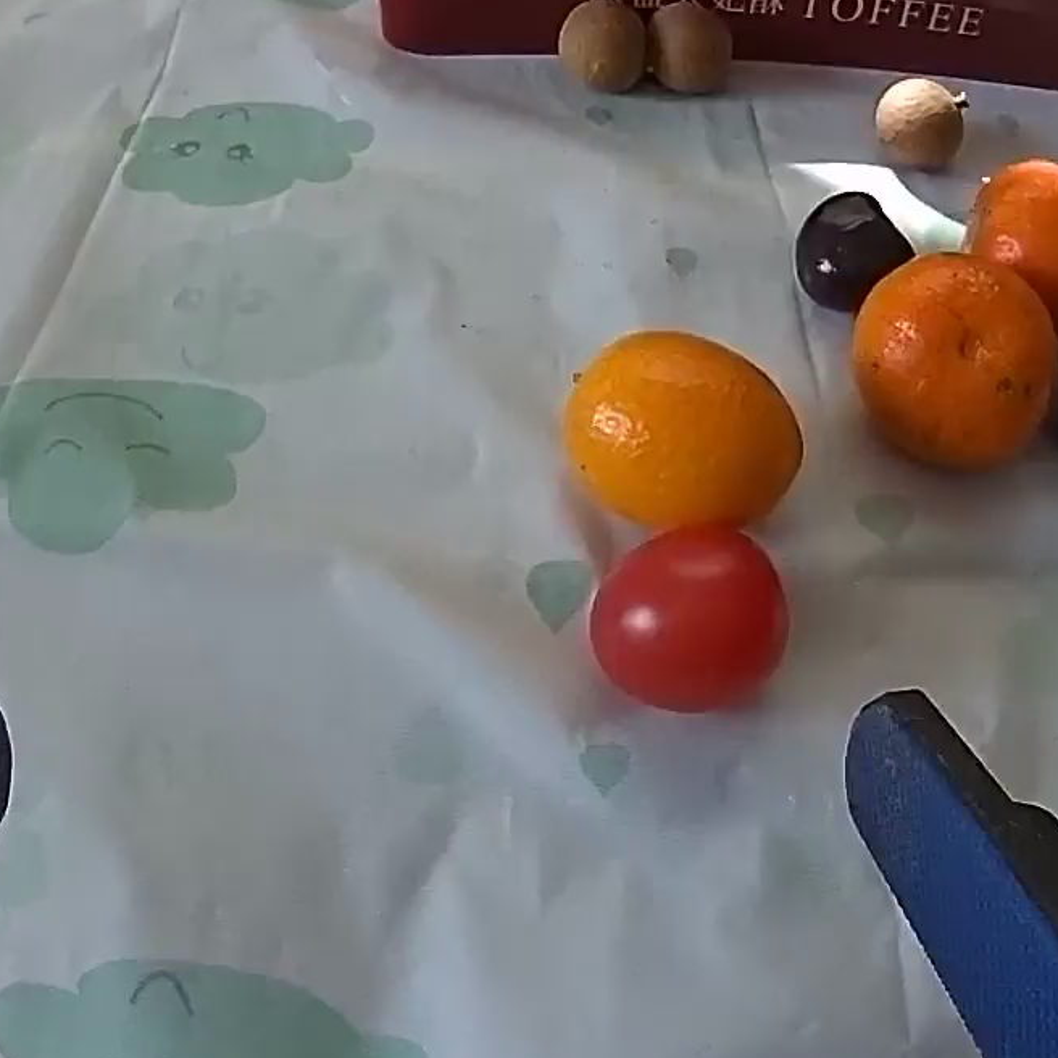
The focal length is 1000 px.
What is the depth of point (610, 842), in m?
0.141
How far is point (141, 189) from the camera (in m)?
0.241
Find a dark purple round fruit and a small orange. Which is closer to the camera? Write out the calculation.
Dark purple round fruit: pixel (845, 247), depth ≈ 19.5 cm
Small orange: pixel (676, 428), depth ≈ 15.4 cm
Depths: 15.4 < 19.5
Closer: small orange
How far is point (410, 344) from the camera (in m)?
0.205
